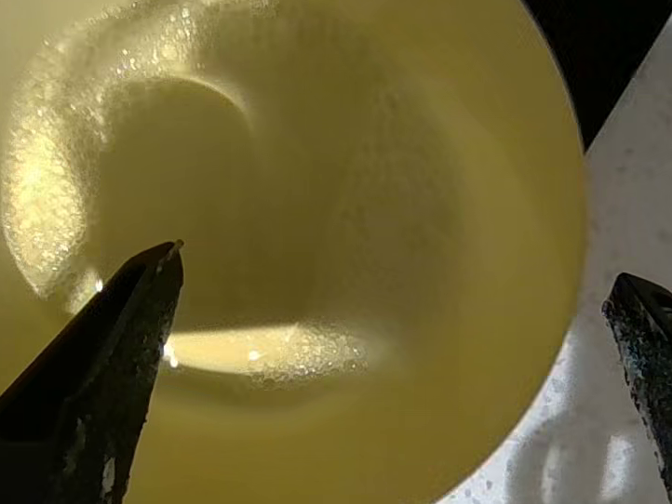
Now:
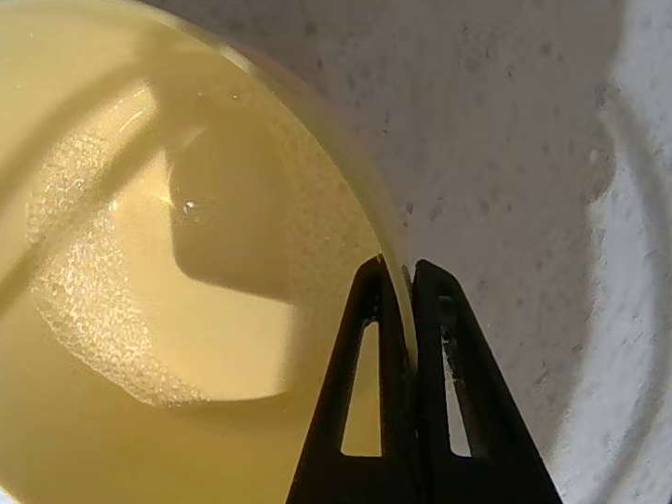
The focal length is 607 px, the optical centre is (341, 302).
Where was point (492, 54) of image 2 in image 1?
out of view
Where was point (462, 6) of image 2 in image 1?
out of view
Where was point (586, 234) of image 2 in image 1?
out of view
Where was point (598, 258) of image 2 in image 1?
out of view
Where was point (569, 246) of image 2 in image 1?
out of view
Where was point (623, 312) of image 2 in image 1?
out of view
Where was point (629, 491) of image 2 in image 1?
out of view
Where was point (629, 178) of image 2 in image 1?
out of view
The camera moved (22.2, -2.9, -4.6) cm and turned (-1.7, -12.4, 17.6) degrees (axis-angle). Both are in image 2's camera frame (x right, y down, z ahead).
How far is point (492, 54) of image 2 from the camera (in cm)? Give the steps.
Match in image 1: out of view, so can't triangulate
Estimated depth ≈ 18.6 cm
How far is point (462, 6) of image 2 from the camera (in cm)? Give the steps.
Match in image 1: out of view, so can't triangulate
Estimated depth ≈ 18.1 cm
